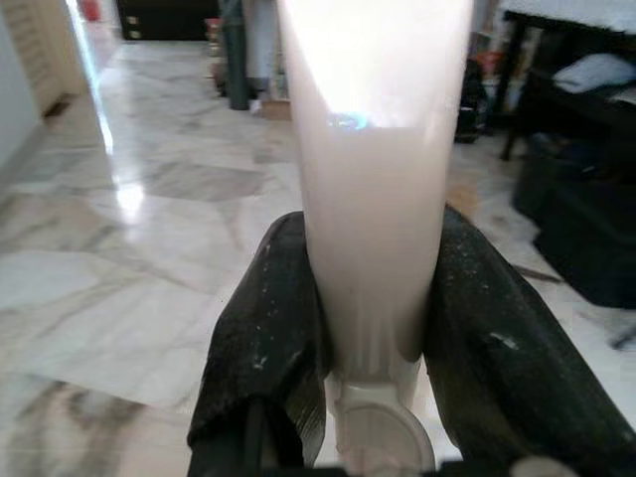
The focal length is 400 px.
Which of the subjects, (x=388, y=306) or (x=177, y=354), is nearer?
(x=388, y=306)

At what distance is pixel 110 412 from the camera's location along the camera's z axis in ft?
2.847

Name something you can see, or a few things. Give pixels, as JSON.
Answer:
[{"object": "pale dustpan handle", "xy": [374, 119]}]

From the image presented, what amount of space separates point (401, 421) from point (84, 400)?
102.5cm

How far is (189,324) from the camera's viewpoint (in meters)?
1.059

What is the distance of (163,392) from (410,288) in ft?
3.216

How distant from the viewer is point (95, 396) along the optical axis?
35.14 inches

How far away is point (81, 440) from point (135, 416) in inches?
4.17

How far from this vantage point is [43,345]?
0.980 m

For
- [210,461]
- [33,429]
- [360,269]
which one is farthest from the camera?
[33,429]

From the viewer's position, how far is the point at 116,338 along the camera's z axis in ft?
3.306

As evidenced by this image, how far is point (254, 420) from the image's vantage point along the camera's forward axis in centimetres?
8.4

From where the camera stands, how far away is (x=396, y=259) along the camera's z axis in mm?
60

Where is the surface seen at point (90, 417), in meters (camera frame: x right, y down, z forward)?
(-0.487, 0.394, 0.860)

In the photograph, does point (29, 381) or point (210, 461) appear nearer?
point (210, 461)

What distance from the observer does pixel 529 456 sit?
0.080 meters

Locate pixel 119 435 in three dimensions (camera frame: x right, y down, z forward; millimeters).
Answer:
(-415, 421, 838)
